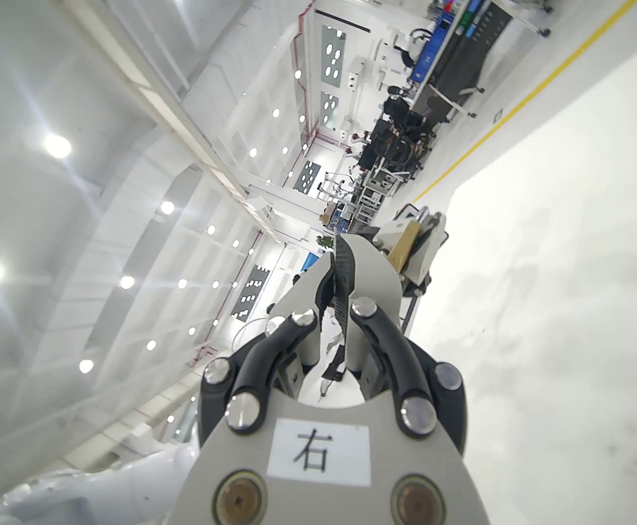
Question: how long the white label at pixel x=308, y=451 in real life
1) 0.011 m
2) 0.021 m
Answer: 2

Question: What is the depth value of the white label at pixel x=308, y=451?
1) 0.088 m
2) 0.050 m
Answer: 2

